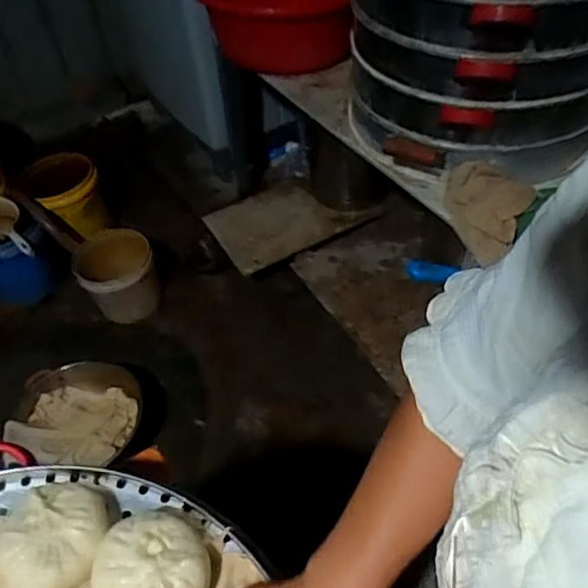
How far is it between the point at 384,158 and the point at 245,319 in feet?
2.669

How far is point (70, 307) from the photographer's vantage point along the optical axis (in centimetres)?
189.2

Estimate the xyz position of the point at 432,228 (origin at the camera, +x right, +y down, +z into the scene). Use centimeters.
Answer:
(44.0, -20.8, 184.6)

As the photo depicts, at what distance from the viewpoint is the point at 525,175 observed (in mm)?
1143

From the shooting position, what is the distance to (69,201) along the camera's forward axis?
1.859 m

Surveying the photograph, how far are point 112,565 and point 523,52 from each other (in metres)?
0.953

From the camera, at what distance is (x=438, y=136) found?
43.73 inches

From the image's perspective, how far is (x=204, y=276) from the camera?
73.53 inches

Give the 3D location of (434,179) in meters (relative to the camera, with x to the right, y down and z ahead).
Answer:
(0.278, -0.228, 1.151)

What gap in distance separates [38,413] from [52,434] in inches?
3.09

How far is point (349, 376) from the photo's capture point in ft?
5.321

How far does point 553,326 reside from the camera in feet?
0.974

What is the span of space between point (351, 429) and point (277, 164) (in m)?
1.039

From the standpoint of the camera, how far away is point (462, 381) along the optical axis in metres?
0.387

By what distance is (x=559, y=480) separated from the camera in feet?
0.790

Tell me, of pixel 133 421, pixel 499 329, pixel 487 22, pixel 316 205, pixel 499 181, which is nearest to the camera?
pixel 499 329

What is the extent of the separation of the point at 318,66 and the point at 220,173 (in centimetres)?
76.4

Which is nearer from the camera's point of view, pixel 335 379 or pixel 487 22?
pixel 487 22

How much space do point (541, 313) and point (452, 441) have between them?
0.385 feet

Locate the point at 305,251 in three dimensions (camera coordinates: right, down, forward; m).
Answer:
(0.038, -0.136, 1.872)

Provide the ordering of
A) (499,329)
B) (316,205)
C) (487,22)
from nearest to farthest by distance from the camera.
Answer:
(499,329) → (487,22) → (316,205)

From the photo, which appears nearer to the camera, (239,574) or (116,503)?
(239,574)

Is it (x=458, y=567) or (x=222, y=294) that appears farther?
(x=222, y=294)
